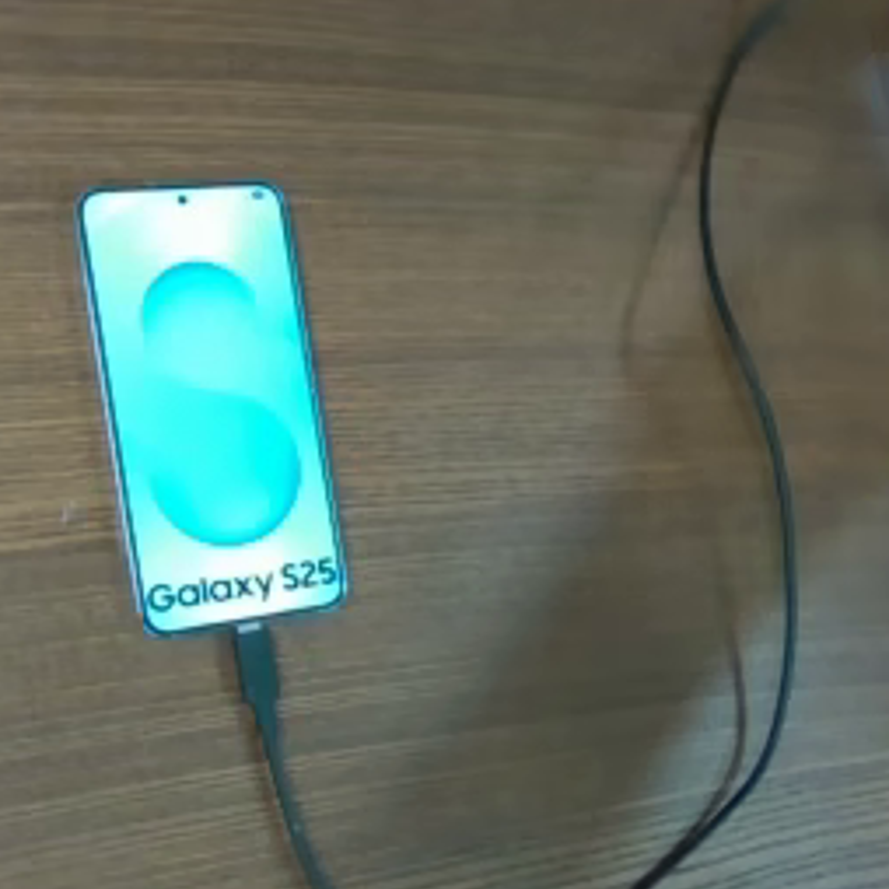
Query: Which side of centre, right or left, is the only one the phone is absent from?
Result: Right.
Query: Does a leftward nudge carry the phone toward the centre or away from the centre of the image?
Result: Away from the centre.
